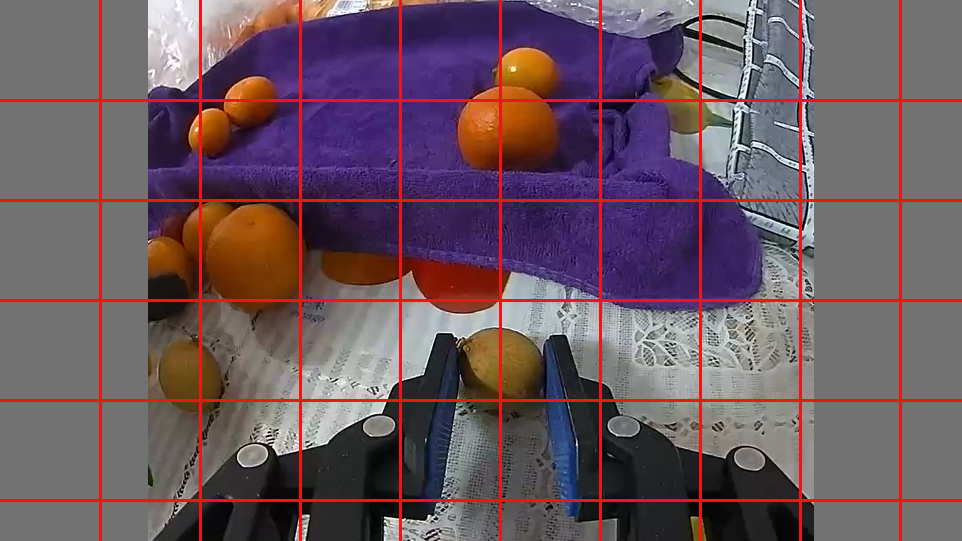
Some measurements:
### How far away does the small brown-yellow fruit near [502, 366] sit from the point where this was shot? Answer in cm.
10.9

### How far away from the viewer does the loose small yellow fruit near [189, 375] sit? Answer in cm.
12.0

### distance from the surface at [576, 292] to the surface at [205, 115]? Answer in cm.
25.3

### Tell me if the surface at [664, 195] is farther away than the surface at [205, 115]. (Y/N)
N

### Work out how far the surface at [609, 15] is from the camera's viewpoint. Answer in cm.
21.7

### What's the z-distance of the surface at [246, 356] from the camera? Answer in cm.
14.6

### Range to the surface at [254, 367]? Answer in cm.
14.2

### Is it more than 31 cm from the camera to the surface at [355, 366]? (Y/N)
N

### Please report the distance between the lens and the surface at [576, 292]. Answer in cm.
14.8

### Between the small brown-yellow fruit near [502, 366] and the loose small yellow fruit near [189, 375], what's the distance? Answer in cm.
11.1

